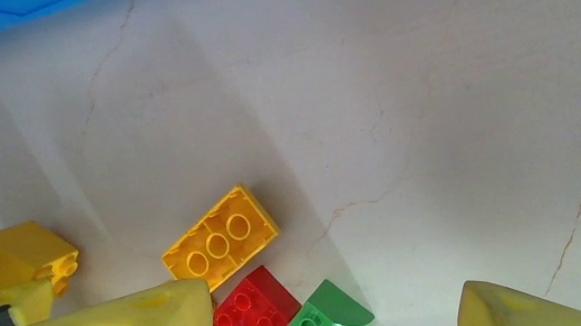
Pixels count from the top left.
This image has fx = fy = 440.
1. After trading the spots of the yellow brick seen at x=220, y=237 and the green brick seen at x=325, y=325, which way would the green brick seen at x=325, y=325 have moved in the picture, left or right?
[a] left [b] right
[a] left
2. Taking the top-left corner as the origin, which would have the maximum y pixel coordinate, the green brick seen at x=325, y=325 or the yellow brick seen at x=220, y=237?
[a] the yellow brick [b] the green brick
[b] the green brick
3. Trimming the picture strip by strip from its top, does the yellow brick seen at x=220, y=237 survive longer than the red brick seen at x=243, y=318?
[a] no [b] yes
[a] no
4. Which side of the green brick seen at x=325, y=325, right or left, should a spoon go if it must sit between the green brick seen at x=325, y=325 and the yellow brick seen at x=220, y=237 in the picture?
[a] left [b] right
[a] left
